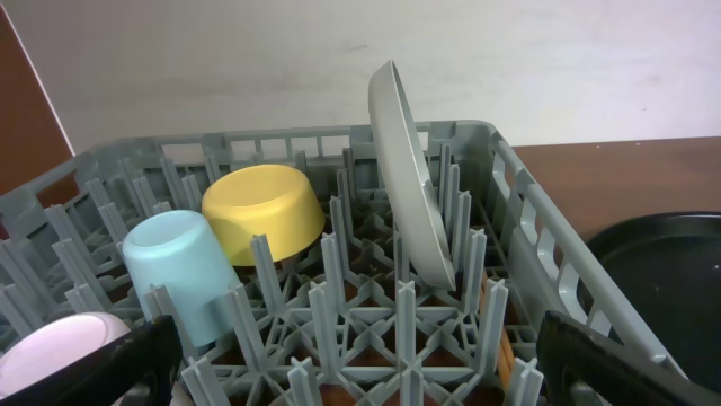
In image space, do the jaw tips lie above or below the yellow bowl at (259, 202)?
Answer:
Below.
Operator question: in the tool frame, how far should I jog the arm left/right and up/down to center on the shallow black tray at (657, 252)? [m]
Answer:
Right: 0.292 m, down: 0.127 m.
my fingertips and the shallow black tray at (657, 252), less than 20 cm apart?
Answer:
No.
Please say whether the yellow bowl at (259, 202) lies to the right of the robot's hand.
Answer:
No.
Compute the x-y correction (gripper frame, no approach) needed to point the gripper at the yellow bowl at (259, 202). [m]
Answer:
Left: 0.085 m, down: 0.063 m.
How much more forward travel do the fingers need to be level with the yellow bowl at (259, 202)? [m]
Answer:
0.207 m.
